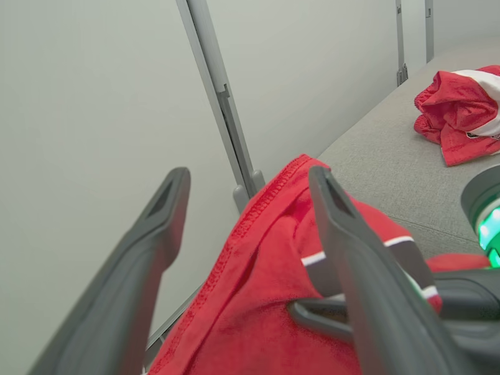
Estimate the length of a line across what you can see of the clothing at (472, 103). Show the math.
Actual span ≈ 13.1 cm
Endpoints: (469, 70), (478, 157)
Span in the image = sqrt((478 - 469)^2 + (157 - 70)^2) = 87 px
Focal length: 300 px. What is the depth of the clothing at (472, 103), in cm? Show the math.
Distance from the camera = focal length * actual span / span in the image = 300 * 13.1 / 87 = 45.2 cm
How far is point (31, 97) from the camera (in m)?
0.458
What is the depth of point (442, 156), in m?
0.485
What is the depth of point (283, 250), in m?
0.119
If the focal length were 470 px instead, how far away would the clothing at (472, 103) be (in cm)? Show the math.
Distance from the camera = focal length * actual span / span in the image = 470 * 13.1 / 87 = 70.8 cm
